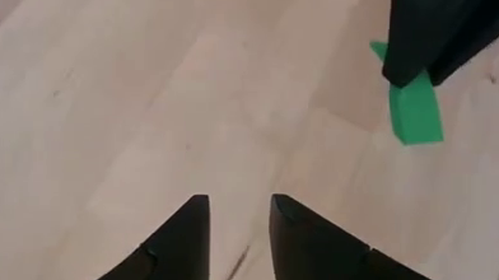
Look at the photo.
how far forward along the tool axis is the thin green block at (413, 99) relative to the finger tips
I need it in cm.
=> 7.2
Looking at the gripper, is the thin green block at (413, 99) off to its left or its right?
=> right
